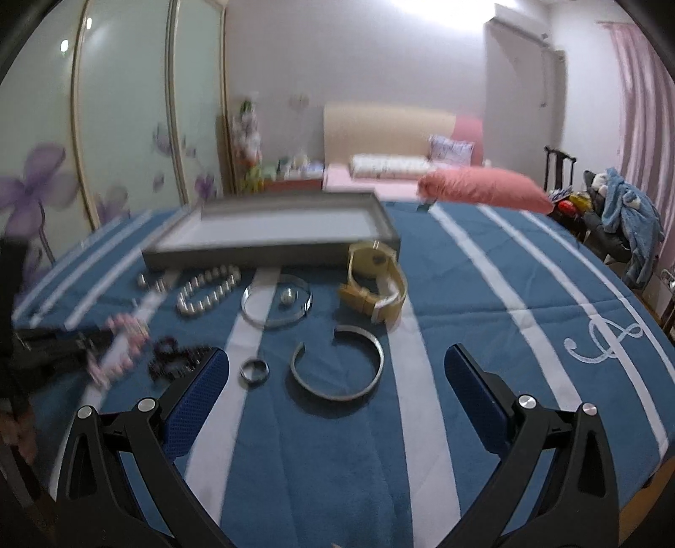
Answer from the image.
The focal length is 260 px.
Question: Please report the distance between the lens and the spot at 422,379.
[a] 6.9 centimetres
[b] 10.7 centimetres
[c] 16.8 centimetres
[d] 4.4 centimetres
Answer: c

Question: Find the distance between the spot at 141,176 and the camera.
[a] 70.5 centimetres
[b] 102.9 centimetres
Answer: b

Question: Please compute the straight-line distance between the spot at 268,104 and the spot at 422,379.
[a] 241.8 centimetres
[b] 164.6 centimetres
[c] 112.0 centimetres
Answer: a

